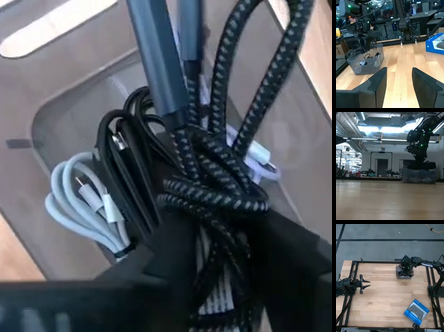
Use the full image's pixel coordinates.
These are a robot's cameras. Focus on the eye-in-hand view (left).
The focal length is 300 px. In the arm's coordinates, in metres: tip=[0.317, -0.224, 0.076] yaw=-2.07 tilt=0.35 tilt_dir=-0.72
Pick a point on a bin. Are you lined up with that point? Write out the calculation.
Bin: pixel (19, 109)
Where the gripper would land: (222, 213)
Gap right in the picture ≈ -0.112 m
Gap up in the picture ≈ 0.049 m
Picture right, in the arm's axes = (cos(yaw), sin(yaw)) = (cos(-2.07), sin(-2.07)) = (-0.479, -0.878)
Picture up, in the arm's axes = (-sin(yaw), cos(yaw)) = (0.878, -0.479)
Move = gap right * picture right + gap up * picture up = -0.112 * (-0.479, -0.878) + 0.049 * (0.878, -0.479) = (0.097, 0.075) m
Goal = tip + move = (0.317, -0.224) + (0.097, 0.075) = (0.414, -0.149) m
Distance to move = sqrt(0.097^2 + 0.075^2) = 0.123 m
Lined up (within 0.02 m)? 0.123 >= 0.02, so no
